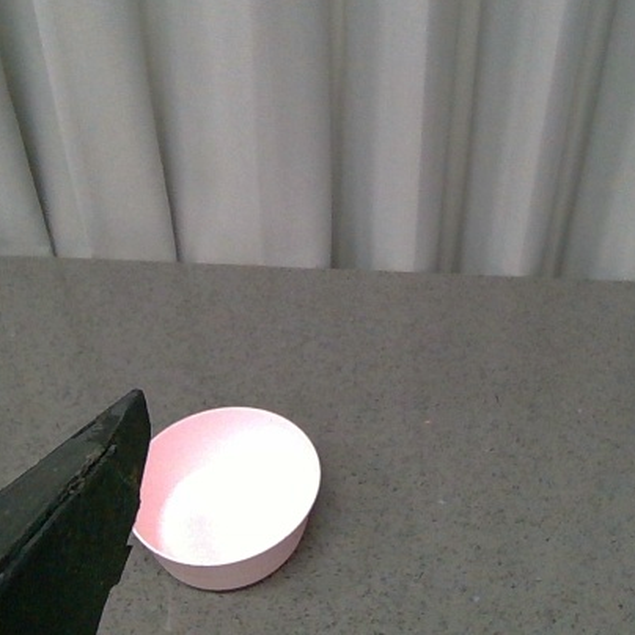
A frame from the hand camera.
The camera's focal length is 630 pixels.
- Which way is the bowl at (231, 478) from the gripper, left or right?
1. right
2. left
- 2.
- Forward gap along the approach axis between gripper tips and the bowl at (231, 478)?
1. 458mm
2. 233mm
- 2.
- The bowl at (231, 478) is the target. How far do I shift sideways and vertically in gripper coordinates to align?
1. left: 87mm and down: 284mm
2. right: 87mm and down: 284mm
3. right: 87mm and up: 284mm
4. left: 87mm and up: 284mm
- 1.
